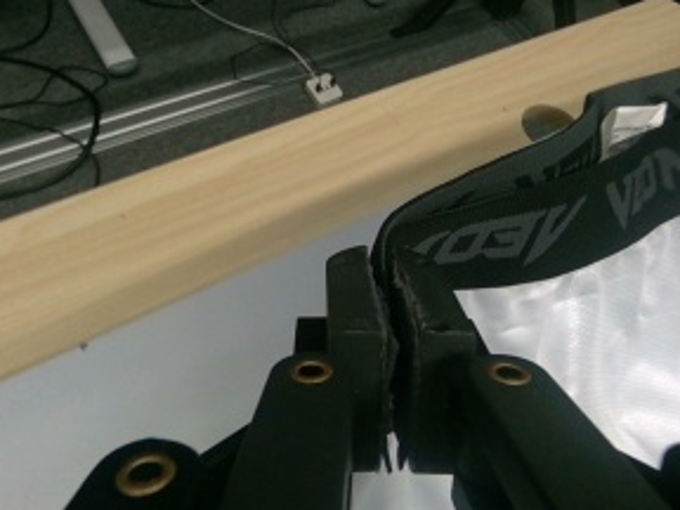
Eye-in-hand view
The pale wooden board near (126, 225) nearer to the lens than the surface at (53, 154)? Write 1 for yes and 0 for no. 1
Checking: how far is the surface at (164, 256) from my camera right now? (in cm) About 28.9 cm.
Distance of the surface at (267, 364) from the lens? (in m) Close to 0.249 m.
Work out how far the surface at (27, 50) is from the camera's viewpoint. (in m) The depth is 1.214 m.
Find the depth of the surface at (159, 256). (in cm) It's roughly 28.9 cm from the lens.
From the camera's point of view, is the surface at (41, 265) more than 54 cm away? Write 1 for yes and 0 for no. 0
